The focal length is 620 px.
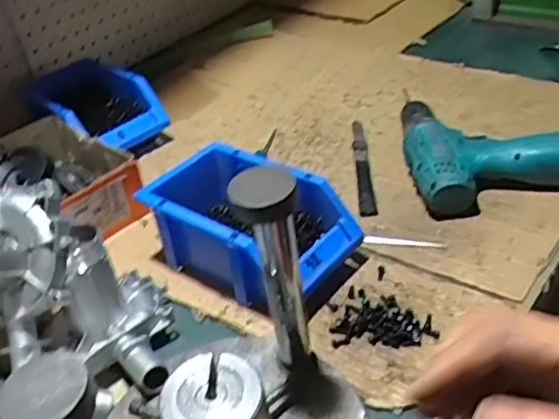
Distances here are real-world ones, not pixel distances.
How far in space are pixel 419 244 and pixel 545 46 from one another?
1.264ft

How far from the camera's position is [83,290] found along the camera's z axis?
19.75 inches

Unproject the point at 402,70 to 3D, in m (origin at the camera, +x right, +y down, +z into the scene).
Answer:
(0.159, -0.178, 0.806)

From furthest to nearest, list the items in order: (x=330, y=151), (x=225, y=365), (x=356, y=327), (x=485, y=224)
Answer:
(x=330, y=151), (x=485, y=224), (x=356, y=327), (x=225, y=365)

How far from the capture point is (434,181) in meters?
0.59

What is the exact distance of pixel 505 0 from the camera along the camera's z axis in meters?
0.83

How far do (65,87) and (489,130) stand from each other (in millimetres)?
499

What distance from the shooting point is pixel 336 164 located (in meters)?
0.71

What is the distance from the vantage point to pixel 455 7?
0.89 m

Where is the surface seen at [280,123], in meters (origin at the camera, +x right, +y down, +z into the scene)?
(0.001, -0.105, 0.763)

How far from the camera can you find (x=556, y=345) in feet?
0.82

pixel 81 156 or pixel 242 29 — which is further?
pixel 242 29

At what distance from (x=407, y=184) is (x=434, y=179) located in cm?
6.4

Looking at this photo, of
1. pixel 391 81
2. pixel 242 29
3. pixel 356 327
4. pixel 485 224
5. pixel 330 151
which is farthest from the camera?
pixel 242 29

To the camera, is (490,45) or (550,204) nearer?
(550,204)

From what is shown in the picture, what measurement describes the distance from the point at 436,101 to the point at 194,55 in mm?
376

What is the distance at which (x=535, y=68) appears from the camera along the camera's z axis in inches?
31.57

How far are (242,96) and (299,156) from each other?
0.15 m

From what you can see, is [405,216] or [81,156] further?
[81,156]

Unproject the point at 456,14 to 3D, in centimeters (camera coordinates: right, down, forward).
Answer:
(24.9, -27.4, 88.4)

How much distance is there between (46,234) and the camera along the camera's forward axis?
1.593 ft

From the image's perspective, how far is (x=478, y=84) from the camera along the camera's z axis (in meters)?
0.77

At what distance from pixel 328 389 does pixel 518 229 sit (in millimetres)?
244
